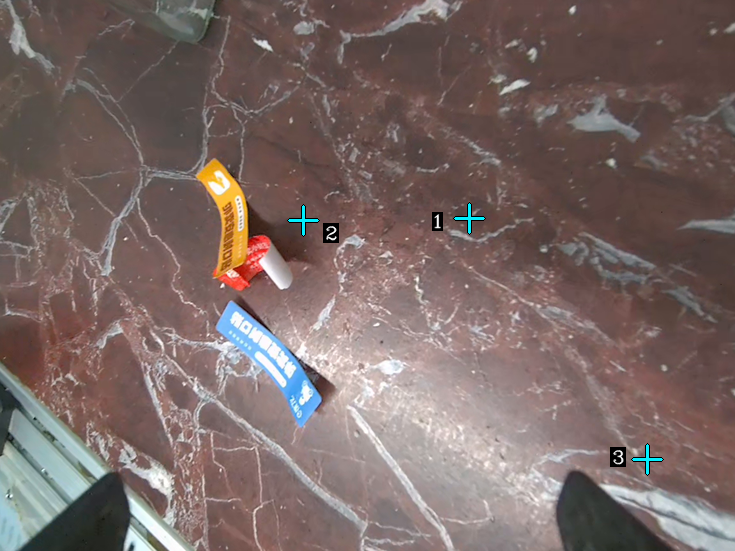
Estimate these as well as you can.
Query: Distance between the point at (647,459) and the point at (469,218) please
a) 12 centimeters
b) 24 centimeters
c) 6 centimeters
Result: a)
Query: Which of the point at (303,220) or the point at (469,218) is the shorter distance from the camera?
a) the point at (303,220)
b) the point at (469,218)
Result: b)
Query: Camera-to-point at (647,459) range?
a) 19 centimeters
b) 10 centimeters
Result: a)
